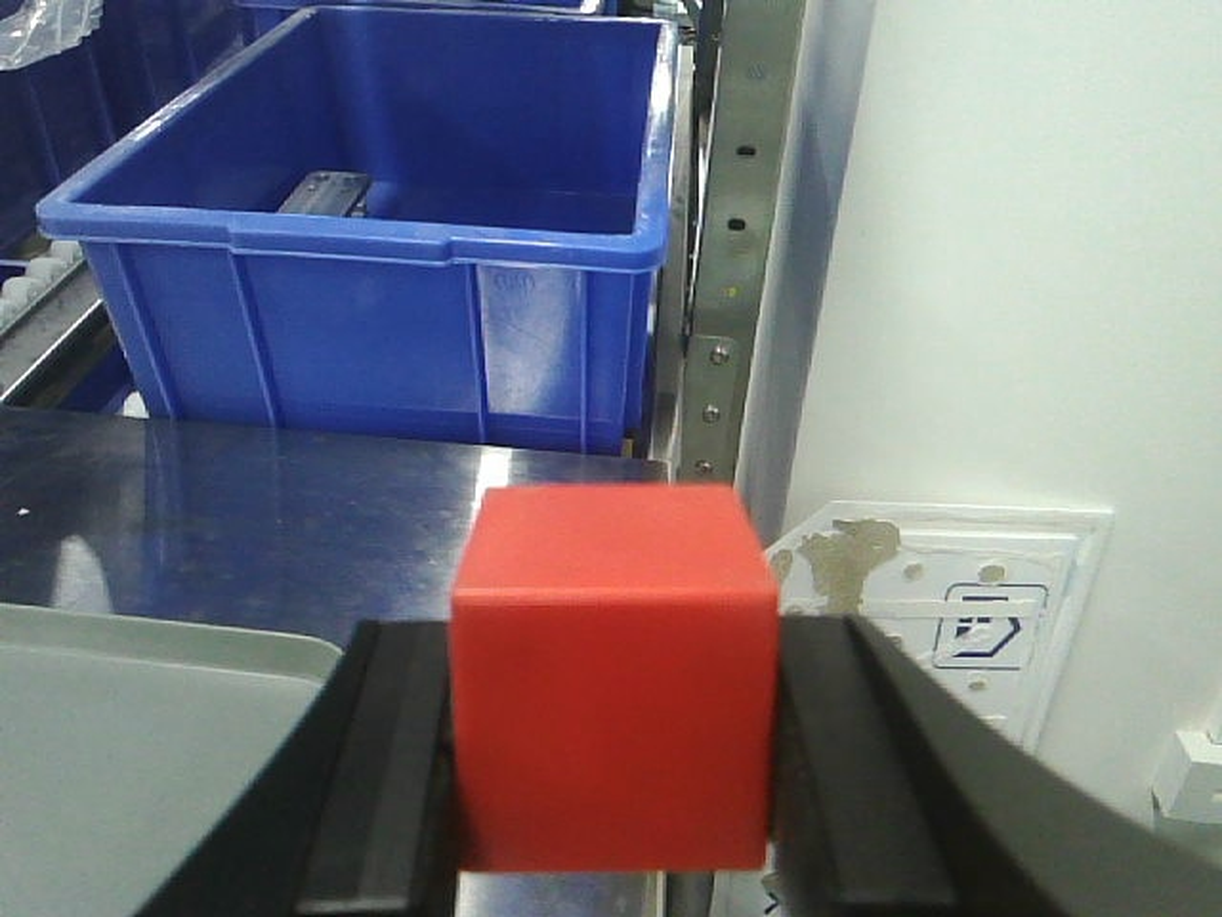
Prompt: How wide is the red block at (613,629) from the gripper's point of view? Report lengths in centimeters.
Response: roughly 3.2 cm

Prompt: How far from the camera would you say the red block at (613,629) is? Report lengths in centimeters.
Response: roughly 9.0 cm

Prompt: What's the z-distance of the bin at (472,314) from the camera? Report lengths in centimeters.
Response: roughly 54.3 cm

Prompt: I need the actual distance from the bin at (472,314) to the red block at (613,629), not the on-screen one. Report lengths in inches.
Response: roughly 18.4 in

